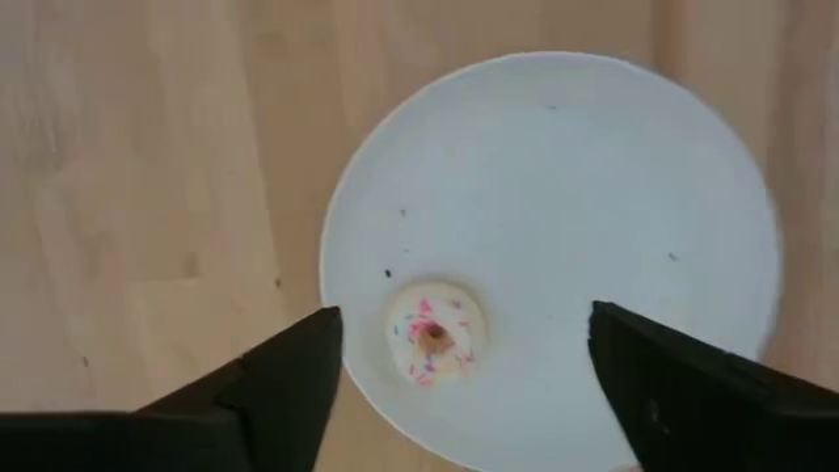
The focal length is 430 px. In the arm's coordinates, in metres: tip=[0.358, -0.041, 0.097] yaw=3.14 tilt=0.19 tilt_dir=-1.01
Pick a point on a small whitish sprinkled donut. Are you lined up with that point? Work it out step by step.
Small whitish sprinkled donut: pixel (435, 329)
Where the gripper would land: (465, 243)
Offset right in the image: about -0.014 m
Offset up in the image: about -0.038 m
Image right, in the arm's axes = (cos(yaw), sin(yaw)) = (cos(3.14), sin(3.14)) = (-1.000, 0.002)
Image up, in the arm's axes = (-sin(yaw), cos(yaw)) = (-0.002, -1.000)
Move = offset right * image right + offset up * image up = -0.014 * (-1.000, 0.002) + (-0.038) * (-0.002, -1.000) = (0.014, 0.038) m
New position = tip + move = (0.358, -0.041) + (0.014, 0.038) = (0.372, -0.003) m
Distance to move = sqrt(0.014^2 + 0.038^2) = 0.040 m
Lined up (within 0.02 m)? 0.040 >= 0.02, so no
